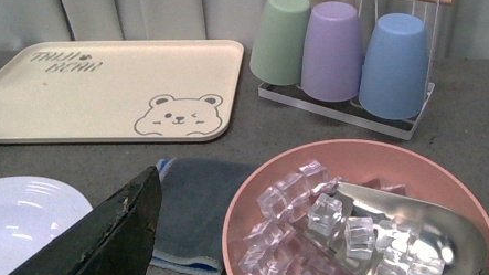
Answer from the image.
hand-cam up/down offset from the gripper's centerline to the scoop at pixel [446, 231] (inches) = down 7
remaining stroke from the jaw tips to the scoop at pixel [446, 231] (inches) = 6
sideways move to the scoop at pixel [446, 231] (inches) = right 4
